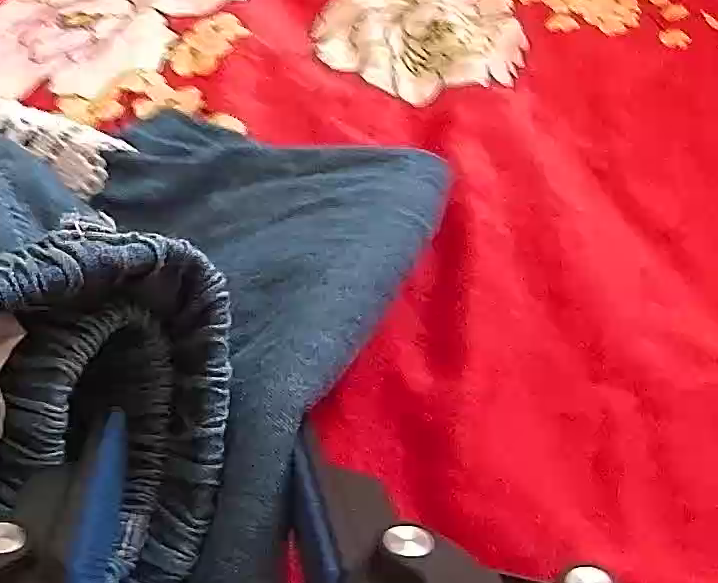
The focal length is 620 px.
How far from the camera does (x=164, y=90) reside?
23.7 cm

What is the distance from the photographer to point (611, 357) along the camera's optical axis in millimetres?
173

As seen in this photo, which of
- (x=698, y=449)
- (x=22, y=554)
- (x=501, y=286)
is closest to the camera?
(x=22, y=554)

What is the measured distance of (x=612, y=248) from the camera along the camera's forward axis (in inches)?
7.85

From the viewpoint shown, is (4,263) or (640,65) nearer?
(4,263)

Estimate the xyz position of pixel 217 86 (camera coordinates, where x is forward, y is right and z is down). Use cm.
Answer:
(24.1, -5.6, -8.5)

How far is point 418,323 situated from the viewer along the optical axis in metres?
0.178

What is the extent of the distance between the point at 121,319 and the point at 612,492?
129 mm

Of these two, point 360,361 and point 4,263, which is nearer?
point 4,263

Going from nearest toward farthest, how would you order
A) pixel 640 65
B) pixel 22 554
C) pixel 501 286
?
pixel 22 554 < pixel 501 286 < pixel 640 65

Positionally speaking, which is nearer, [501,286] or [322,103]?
[501,286]

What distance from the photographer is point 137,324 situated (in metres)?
0.109

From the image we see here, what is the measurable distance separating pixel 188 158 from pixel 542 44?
187 millimetres

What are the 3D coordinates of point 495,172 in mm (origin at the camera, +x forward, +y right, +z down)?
(217, 51, -42)

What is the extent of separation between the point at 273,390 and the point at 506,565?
73mm

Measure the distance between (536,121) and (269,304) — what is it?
149mm

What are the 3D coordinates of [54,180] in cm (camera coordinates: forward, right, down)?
(14.4, -7.8, -2.9)

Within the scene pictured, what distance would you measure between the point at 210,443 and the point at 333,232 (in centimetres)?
7.3

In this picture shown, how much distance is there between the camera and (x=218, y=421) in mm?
114

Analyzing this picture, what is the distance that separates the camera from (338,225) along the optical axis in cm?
16.9

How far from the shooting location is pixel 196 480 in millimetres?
111

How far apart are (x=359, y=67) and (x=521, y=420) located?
0.166 meters

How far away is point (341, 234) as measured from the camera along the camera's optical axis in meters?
0.167
